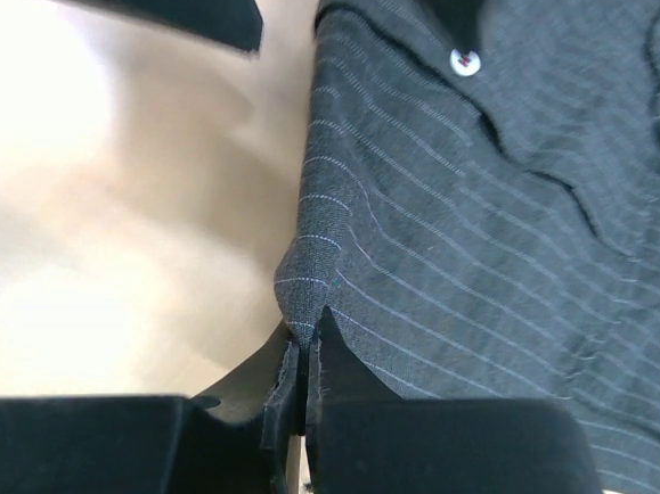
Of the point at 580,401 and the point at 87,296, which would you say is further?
the point at 580,401

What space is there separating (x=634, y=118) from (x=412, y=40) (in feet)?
0.492

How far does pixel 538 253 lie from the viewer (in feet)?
0.757

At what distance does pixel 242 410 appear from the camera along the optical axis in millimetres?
69

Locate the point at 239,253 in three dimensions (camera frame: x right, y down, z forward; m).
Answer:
(-0.041, 0.003, 0.203)

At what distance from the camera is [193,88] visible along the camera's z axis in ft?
0.671

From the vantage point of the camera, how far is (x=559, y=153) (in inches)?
9.45

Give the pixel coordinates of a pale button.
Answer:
(463,62)

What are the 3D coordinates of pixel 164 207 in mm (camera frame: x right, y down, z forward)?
(-73, -17, 196)

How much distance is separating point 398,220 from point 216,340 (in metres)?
0.097

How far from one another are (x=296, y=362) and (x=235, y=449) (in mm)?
52

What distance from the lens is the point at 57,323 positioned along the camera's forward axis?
180 millimetres

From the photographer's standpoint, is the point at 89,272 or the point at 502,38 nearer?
the point at 89,272

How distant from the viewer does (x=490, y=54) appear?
0.757 feet

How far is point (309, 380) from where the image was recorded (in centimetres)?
8.7

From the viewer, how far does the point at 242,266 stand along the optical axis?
0.666ft

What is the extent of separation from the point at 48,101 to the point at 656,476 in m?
0.362

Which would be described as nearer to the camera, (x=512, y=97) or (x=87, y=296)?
(x=87, y=296)
